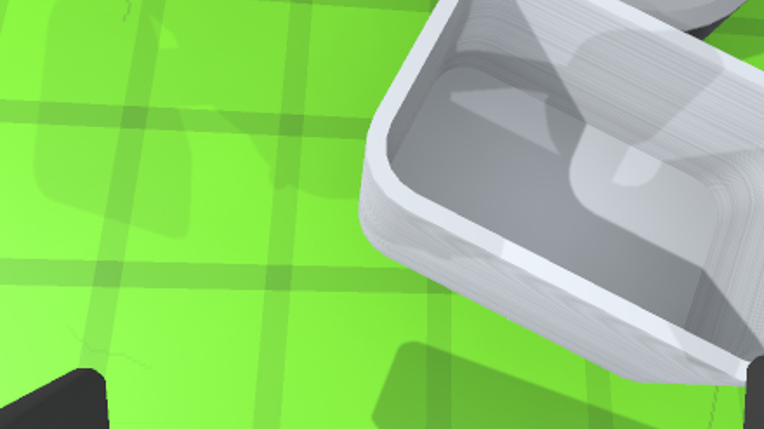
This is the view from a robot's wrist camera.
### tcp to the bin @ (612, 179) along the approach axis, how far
Approx. 8.4 cm.

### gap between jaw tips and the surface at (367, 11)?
Approx. 12.3 cm.

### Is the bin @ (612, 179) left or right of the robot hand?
Right.

